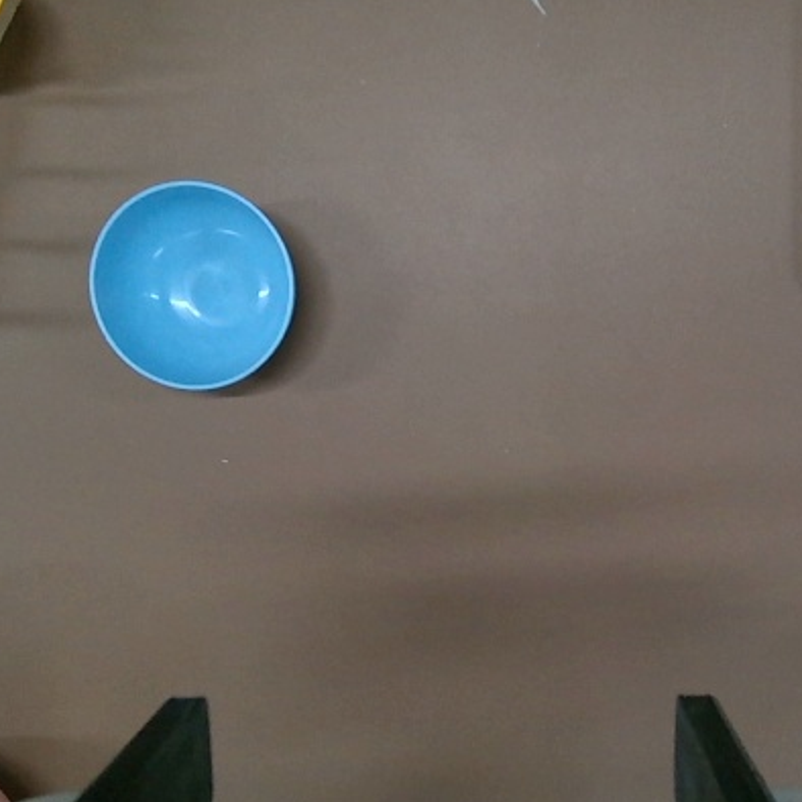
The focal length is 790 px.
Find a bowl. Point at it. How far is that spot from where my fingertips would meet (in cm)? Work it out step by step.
Where the fingertips would meet: at (445, 712), depth ≈ 16.4 cm
Bowl: at (192, 271), depth ≈ 54.5 cm
Forward = object depth - fingertip depth = 54.5 - 16.4 = 38.1 cm
Right of the fingertips ≈ -19.9 cm
Down from the fingertips ≈ -16.1 cm
Distance = √(forward² + right² + down²) = √(38.1² + (-19.9)² + (-16.1)²) = 45.9 cm
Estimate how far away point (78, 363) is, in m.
0.567
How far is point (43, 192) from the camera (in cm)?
55.3
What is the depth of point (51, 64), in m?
0.543
